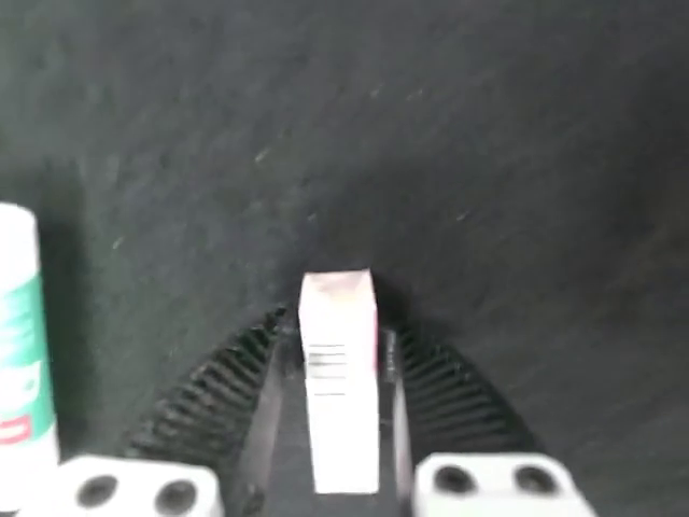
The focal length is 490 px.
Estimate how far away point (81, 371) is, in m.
0.130
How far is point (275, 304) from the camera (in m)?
0.117
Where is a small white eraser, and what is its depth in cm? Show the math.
Location: (337, 378)
Endpoints: (305, 384), (376, 382)
Span in pixels = sqrt((376 - 305)^2 + (384 - 382)^2) = 71 px
Actual span: about 1.7 cm
Depth = focal length * actual span / span in pixels = 490 * 1.7 / 71 = 11.7 cm
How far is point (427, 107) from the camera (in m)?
0.093
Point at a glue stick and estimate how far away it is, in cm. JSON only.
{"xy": [23, 345], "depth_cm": 11.7}
